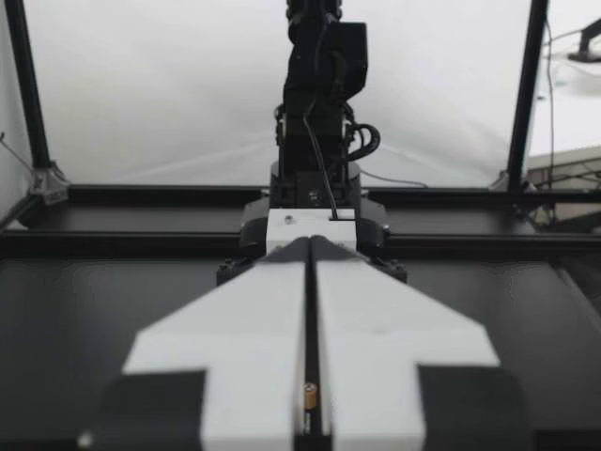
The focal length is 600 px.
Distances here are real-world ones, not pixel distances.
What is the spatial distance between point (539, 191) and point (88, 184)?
2.408ft

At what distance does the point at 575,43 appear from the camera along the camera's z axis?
6.483 feet

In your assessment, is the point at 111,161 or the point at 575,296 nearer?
the point at 575,296

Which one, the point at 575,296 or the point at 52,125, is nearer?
the point at 575,296

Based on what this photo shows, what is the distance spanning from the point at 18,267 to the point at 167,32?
402mm

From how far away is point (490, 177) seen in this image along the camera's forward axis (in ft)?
3.295

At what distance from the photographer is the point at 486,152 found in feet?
3.238

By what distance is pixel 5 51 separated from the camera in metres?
0.873

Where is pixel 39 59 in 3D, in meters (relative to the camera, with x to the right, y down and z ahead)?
(-0.426, -0.248, 0.912)

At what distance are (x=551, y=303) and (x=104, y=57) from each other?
2.377ft

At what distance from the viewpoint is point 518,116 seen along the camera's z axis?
0.946 meters

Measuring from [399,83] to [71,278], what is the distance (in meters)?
0.555

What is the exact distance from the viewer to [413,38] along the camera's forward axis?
2.970ft

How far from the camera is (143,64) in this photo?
3.024 ft

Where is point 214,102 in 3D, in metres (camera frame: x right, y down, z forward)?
(-0.166, -0.190, 0.952)

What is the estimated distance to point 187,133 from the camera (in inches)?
38.33

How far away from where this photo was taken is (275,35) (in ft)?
2.957

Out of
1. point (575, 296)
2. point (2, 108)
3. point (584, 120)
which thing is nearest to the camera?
point (575, 296)

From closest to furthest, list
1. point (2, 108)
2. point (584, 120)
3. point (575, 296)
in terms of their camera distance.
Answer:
point (575, 296) < point (2, 108) < point (584, 120)

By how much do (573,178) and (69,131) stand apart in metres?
0.851

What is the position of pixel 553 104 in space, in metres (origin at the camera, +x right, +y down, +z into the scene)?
(0.544, -0.273, 1.390)

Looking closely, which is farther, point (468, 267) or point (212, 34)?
point (212, 34)

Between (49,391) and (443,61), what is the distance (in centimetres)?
70.4
